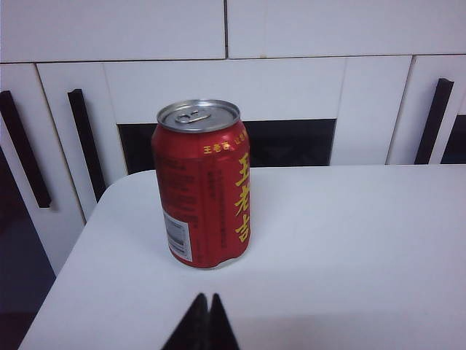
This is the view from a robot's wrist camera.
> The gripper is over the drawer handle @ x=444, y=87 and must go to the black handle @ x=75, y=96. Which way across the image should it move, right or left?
left
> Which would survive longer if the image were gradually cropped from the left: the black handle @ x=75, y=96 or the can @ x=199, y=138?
the can
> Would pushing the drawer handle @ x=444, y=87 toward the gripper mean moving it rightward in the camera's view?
no
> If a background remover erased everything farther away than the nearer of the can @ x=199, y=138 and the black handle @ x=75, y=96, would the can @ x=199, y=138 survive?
yes
